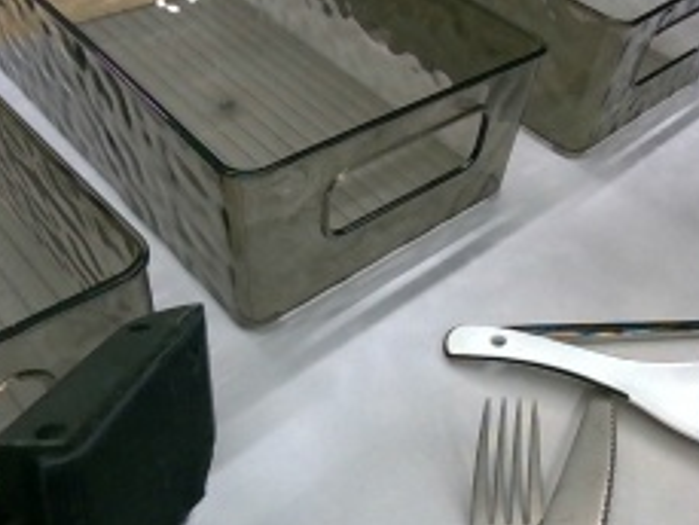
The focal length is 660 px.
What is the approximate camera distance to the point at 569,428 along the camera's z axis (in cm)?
23.2

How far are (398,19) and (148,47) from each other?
146 mm

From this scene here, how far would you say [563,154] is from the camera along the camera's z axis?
348 millimetres

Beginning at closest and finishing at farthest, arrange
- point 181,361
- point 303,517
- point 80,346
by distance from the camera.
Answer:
1. point 181,361
2. point 80,346
3. point 303,517

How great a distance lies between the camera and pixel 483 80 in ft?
0.818

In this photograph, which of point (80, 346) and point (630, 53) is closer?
point (80, 346)

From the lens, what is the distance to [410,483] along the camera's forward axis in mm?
215

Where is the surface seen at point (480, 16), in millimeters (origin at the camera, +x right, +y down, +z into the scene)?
(58, -107, 290)

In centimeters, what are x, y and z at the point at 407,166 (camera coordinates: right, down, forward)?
(2.8, -4.5, 31.4)

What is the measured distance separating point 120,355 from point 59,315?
0.089 metres

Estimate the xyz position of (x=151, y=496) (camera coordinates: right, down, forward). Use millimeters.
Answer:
(-23, 28, 79)

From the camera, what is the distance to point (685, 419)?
0.229 m

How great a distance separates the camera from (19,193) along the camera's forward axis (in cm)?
25.7

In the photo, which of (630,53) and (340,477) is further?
(630,53)

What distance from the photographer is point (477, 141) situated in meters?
0.274

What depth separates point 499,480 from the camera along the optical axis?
0.216 metres

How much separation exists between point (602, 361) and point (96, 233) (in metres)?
0.182

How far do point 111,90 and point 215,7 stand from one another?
0.658 feet

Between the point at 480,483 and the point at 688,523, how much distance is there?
71 millimetres

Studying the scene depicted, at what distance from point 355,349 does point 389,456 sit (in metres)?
0.046

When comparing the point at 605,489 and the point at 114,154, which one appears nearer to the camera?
the point at 605,489

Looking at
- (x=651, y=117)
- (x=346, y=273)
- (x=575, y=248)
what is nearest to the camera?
(x=346, y=273)

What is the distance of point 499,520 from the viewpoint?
0.207 m
